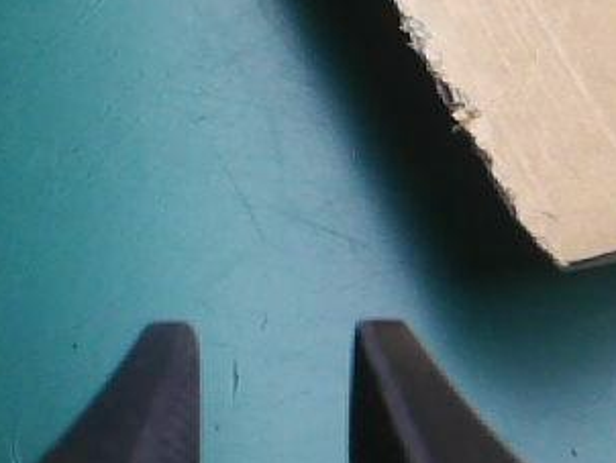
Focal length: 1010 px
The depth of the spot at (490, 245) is 27.7 cm.
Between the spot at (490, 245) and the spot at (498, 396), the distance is 4.0 cm.
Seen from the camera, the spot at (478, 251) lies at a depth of 27.6 cm.
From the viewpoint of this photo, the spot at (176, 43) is 28.8 cm away.
